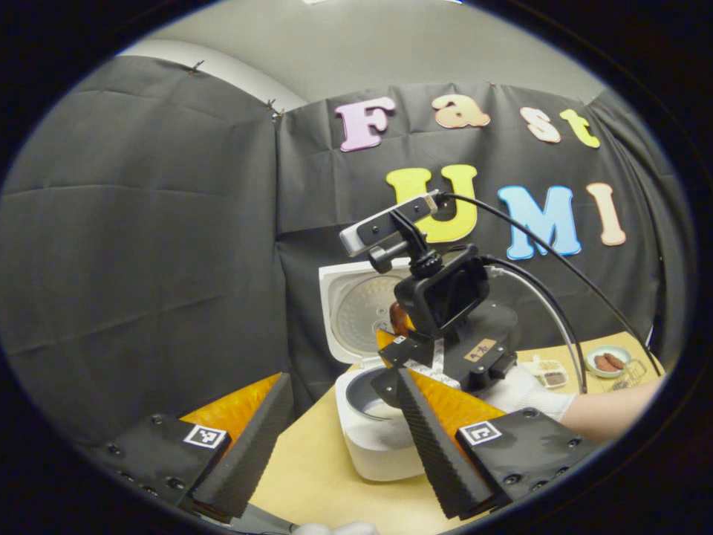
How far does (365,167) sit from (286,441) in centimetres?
109.3

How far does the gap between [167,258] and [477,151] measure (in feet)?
3.966

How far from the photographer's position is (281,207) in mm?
1029

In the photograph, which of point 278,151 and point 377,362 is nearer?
point 377,362

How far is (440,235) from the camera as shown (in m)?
0.857

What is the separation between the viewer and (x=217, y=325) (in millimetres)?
683

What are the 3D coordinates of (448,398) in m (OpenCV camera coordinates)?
(0.050, 0.077, 0.100)

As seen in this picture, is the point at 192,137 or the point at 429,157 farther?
the point at 429,157

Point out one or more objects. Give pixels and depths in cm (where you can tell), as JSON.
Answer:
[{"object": "little tray", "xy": [551, 371]}, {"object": "white rice cooker", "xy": [377, 446], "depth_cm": 27.1}, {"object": "wooden table", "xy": [325, 475]}]

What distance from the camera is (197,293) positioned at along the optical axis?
630mm

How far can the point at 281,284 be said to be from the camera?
100.9 centimetres

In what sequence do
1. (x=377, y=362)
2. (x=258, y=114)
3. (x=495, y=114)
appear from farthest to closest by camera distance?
(x=258, y=114), (x=495, y=114), (x=377, y=362)

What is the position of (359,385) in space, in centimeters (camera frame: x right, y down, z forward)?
(1.2, 31.0, 48.8)

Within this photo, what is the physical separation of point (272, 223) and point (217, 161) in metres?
0.403

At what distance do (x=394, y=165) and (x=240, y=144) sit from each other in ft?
2.216

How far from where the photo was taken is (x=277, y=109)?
1.069 metres

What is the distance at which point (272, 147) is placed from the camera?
3.313 feet

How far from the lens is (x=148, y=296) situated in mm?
472
